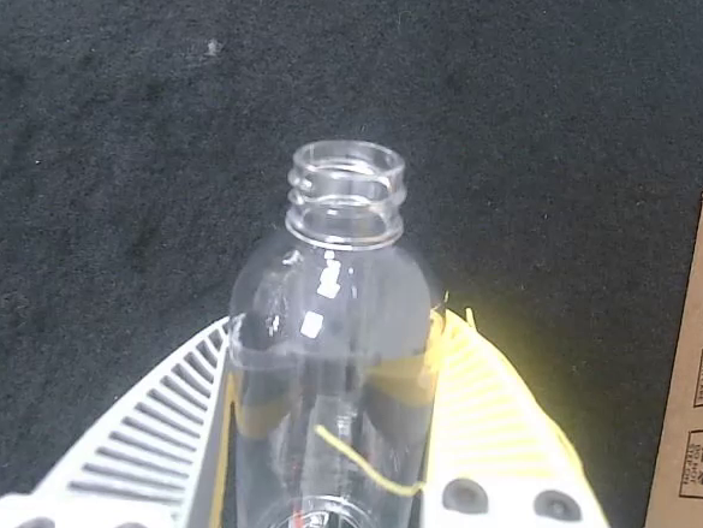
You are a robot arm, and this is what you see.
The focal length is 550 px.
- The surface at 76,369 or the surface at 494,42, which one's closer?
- the surface at 76,369
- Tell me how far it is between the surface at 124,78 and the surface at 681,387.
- 0.259 meters
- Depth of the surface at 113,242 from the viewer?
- 0.210 meters
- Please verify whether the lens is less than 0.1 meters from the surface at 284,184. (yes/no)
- no
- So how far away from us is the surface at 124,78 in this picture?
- 0.238 meters
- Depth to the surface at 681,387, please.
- 0.209 meters
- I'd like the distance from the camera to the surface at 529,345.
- 0.214 meters
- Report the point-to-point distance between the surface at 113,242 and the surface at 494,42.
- 0.199 meters
